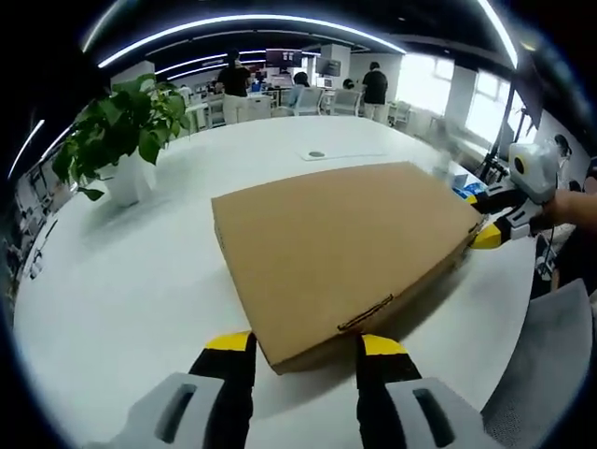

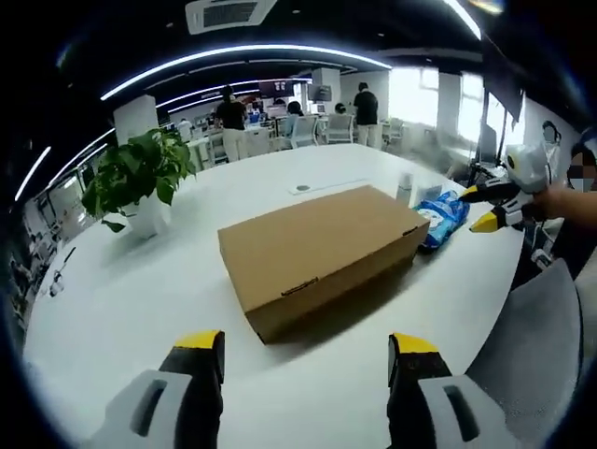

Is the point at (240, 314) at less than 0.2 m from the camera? no
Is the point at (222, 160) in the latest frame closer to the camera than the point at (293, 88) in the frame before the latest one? no
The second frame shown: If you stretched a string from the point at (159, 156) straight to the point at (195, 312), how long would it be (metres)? 0.40 m
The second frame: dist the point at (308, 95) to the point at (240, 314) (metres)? 3.76 m
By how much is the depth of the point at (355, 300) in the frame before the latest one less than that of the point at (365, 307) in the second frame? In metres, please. 0.16 m
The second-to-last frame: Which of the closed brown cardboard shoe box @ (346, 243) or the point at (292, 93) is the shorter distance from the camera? the closed brown cardboard shoe box @ (346, 243)
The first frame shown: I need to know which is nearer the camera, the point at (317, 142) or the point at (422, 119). the point at (317, 142)
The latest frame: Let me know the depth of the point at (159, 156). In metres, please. 0.36 m
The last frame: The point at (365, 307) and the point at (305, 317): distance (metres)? 0.09 m
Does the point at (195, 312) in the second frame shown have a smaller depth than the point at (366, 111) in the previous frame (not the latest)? yes
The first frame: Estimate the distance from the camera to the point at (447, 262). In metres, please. 0.15 m
